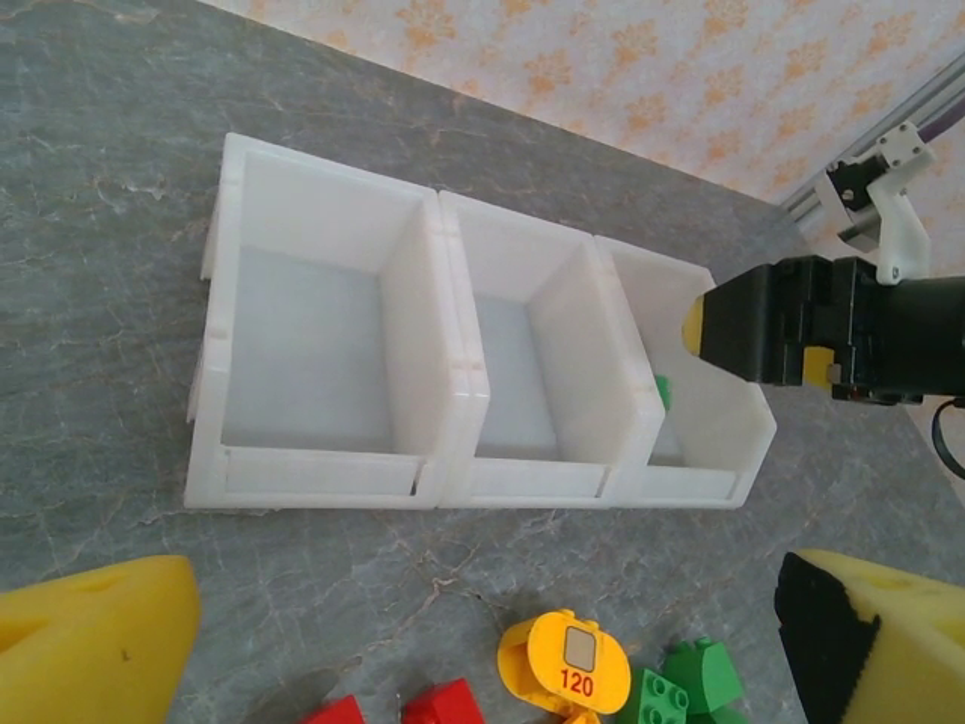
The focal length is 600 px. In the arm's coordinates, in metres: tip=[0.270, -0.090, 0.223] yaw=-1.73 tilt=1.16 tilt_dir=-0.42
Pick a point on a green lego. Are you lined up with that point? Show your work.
Green lego: pixel (701, 670)
Where the gripper would land if lowered straight down: (227, 711)
Offset right in the image ≈ 0.244 m
Offset up in the image ≈ 0.029 m
Image right, in the arm's axes = (cos(yaw), sin(yaw)) = (cos(-1.73), sin(-1.73)) = (-0.159, -0.987)
Image up, in the arm's axes = (-sin(yaw), cos(yaw)) = (0.987, -0.159)
Move = offset right * image right + offset up * image up = 0.244 * (-0.159, -0.987) + 0.029 * (0.987, -0.159) = (-0.010, -0.245) m
New position = tip + move = (0.270, -0.090) + (-0.010, -0.245) = (0.260, -0.335) m
Distance to move = sqrt((-0.010)^2 + (-0.245)^2) = 0.245 m
Lined up (within 0.02 m)? 0.245 >= 0.02, so no
